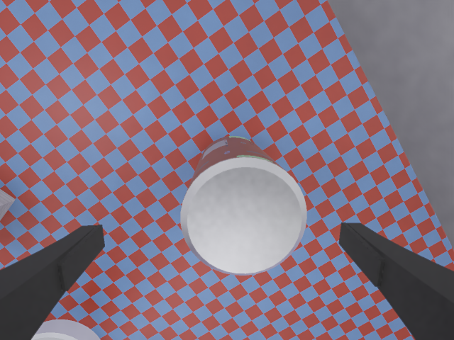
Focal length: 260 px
What is the two-direction offset between the gripper axis and the can in centimetres? Answer in a sentence.
To point right at the can, I need to shift 1.0 cm to the right and 0.5 cm up.
Q: how far are the fingertips from the spot at (363, 94) in centimetres? Answer in a sentence.
The spot at (363, 94) lies roughly 20.3 cm from the fingertips.
What is the lateral distance, with direction, from the gripper tips to the spot at (96, 205) in centimetres? Answer in a sentence.
The side offset from the fingertips to the spot at (96, 205) works out to 12.4 cm to the left.
How far forward along the gripper's axis does the can sit relative to the gripper's fingertips in centimetres? Answer in a sentence.
Only counting the approach direction, the can is forward of the fingertip plane by 1.7 cm.
sideways offset the spot at (181, 53) vs gripper
I need it in centimetres. Answer in a sentence.
I need to move sideways to line up with the spot at (181, 53), and the move is 3.5 cm to the left.
Question for the scene: gripper goes 30 cm ahead in its facing direction — is the spot at (181, 53) still beyond it? True or false?
false
In its own camera frame, must the tool tip rise or drop to point straight at the spot at (181, 53)? Answer in a sentence.
Aiming the end effector at the spot at (181, 53) requires, in the camera image, a move up.
